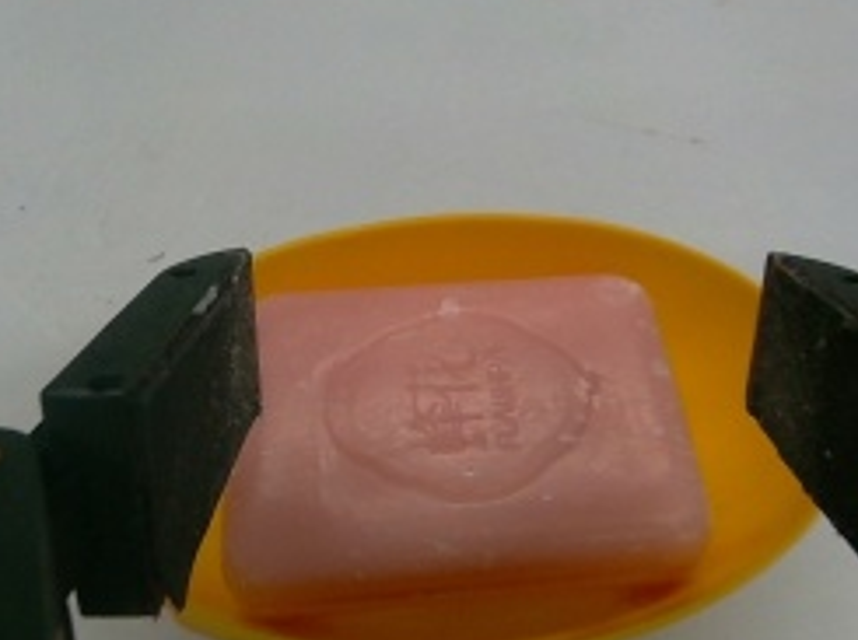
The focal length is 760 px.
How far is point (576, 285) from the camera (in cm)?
13.9
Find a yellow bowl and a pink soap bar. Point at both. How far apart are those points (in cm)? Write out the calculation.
Yellow bowl: at (411, 250), depth ≈ 14.6 cm
Pink soap bar: at (471, 452), depth ≈ 12.1 cm
Offset across the image ≈ 3.4 cm
Depth offset = 14.6 − 12.1 = 2.5 cm
Distance = √(offset across the image² + depth offset²) = √(3.4² + 2.5²) = 4.2 cm
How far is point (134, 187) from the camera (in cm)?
21.6
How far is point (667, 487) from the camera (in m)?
0.117
